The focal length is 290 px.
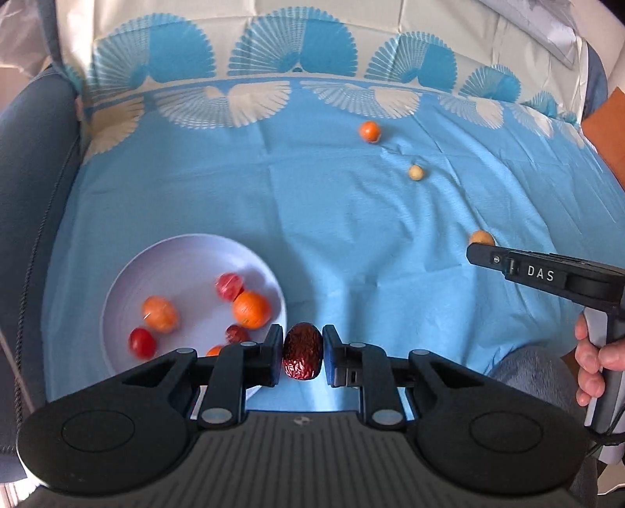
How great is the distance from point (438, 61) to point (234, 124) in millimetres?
527

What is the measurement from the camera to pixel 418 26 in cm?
46.3

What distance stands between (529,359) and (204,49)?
706 millimetres

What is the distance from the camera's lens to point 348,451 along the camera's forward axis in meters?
0.049

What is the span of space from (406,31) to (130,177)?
2.092ft

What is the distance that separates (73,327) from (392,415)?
34.8 cm

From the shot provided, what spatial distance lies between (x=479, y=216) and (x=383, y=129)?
0.230 metres

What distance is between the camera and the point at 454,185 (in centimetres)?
43.1

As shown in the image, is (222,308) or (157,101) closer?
(222,308)

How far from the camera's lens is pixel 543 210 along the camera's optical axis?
436mm

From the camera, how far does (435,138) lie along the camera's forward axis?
48.7 cm

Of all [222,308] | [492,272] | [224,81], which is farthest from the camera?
[224,81]

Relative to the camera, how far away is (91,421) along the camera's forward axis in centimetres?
4.7

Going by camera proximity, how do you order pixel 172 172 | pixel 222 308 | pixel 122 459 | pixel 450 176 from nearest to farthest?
pixel 122 459, pixel 222 308, pixel 172 172, pixel 450 176

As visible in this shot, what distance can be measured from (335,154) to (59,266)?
0.441m

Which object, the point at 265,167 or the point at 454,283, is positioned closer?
the point at 454,283

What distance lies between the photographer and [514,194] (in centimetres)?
43.8

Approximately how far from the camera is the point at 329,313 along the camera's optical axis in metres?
0.298

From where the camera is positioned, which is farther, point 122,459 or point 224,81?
point 224,81

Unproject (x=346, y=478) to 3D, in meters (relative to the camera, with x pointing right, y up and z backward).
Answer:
(0.008, -0.040, -0.042)

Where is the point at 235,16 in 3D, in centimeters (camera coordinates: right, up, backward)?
(-12.7, 45.5, -38.7)

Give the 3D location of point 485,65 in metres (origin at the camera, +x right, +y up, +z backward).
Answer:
(0.499, 0.538, -0.548)

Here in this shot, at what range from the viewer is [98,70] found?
355mm
